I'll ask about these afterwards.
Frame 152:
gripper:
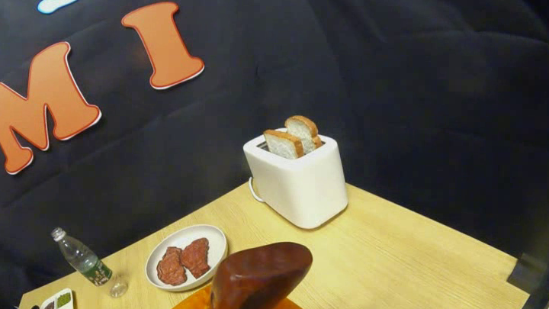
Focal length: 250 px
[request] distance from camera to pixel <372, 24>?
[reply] 24.6 inches.
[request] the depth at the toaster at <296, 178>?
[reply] 15.6 inches.
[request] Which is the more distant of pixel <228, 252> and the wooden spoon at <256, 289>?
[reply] Pixel <228, 252>.
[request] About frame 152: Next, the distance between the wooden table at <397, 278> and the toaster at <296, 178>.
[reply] 9.7 inches.
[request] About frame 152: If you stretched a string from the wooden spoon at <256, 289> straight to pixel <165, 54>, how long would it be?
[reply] 27.3 inches.
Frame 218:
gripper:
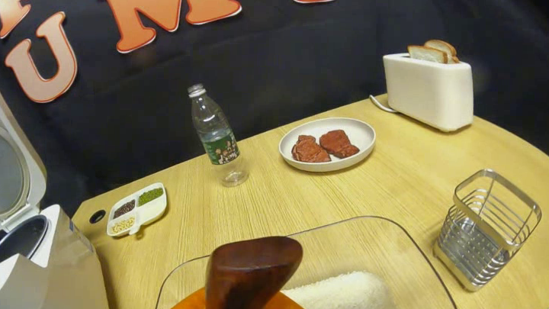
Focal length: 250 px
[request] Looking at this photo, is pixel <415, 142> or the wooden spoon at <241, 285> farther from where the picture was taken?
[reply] Pixel <415, 142>.
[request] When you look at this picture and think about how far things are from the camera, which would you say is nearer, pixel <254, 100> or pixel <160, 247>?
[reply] Pixel <160, 247>.
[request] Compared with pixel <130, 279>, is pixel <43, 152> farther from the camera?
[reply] Yes.
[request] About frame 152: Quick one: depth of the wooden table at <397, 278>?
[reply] 11.5 inches.
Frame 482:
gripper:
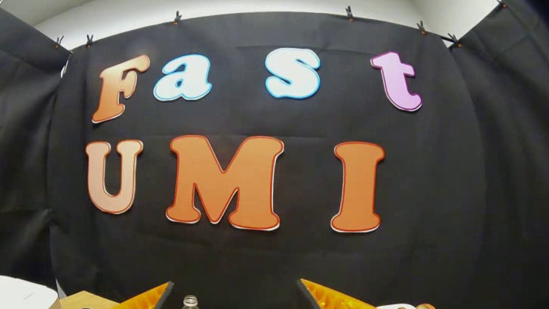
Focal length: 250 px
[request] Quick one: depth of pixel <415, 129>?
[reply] 30.3 inches.
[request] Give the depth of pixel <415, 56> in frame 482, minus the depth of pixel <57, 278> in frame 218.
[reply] 27.1 inches.
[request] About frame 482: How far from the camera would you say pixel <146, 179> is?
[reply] 30.0 inches.
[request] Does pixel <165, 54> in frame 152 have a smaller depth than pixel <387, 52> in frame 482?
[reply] Yes.
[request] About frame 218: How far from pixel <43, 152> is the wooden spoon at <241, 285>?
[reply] 39.9 inches.
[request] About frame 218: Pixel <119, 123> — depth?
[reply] 25.5 inches.
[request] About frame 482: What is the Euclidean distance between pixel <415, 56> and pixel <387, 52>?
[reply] 5.8 inches.
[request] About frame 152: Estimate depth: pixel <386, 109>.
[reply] 29.9 inches.
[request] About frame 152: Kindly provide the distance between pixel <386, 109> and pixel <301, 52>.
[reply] 14.0 inches.
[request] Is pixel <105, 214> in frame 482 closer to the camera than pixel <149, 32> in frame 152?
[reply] No.
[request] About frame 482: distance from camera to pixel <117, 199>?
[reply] 30.1 inches.
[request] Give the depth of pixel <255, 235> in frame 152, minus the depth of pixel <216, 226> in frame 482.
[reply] -8.6 inches.
